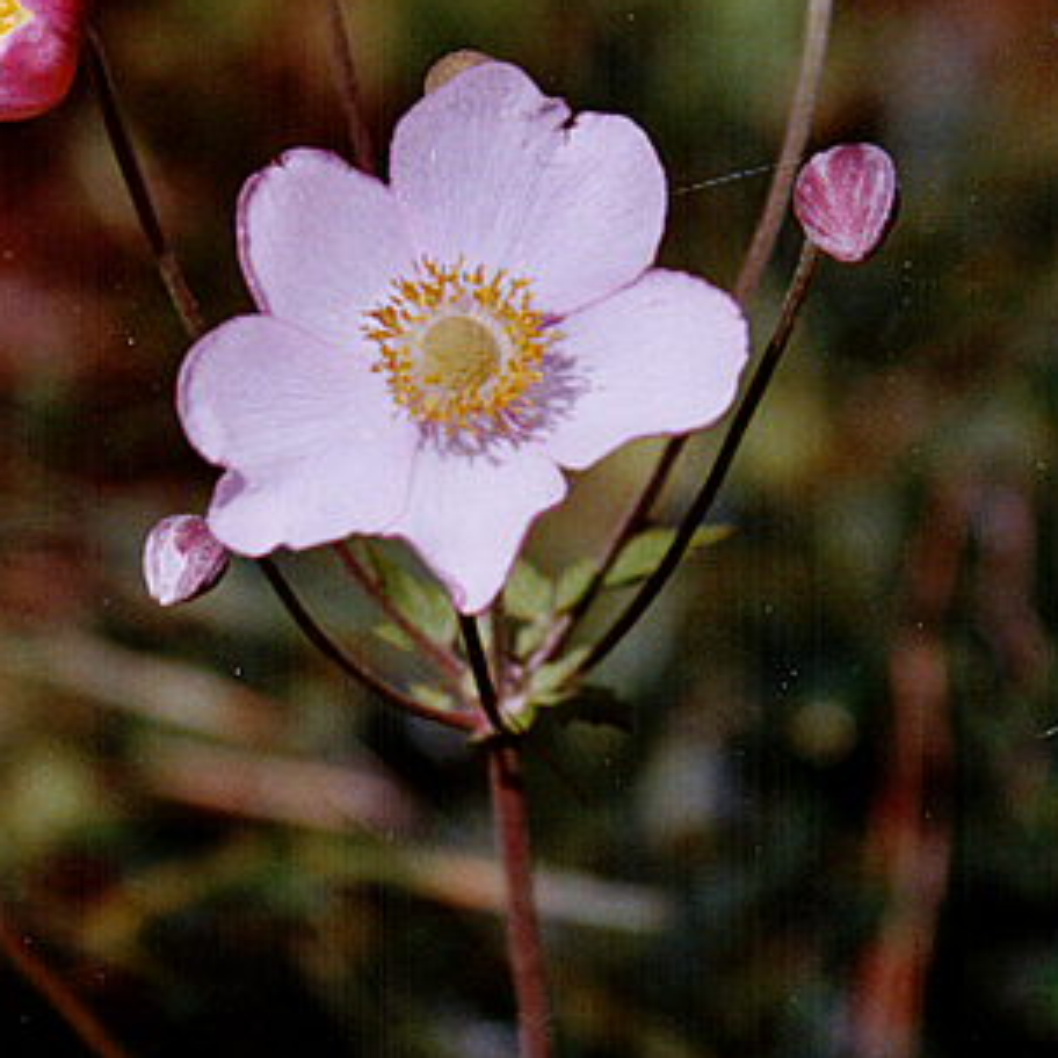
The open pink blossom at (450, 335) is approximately 6 cm in width.
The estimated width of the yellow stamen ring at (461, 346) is 2 cm.
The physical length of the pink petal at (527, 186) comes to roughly 3 cm.
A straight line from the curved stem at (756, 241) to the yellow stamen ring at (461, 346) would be 3 cm long.
